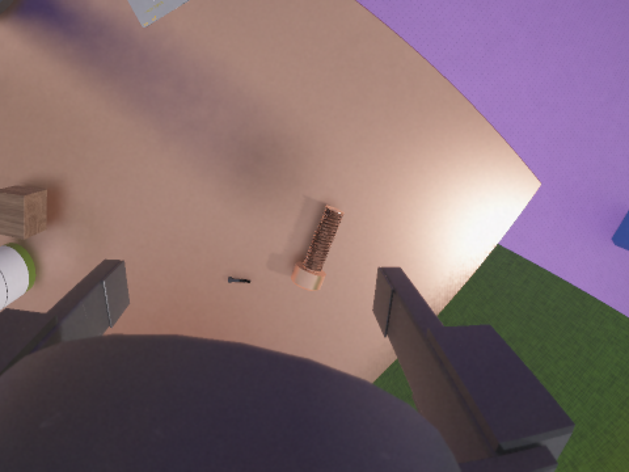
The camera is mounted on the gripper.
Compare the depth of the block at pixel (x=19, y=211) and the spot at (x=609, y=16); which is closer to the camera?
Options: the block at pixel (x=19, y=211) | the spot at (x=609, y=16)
the block at pixel (x=19, y=211)
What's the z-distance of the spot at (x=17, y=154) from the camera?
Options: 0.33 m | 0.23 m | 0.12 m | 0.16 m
0.33 m
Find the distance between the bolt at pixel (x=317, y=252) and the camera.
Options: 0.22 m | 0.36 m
0.36 m
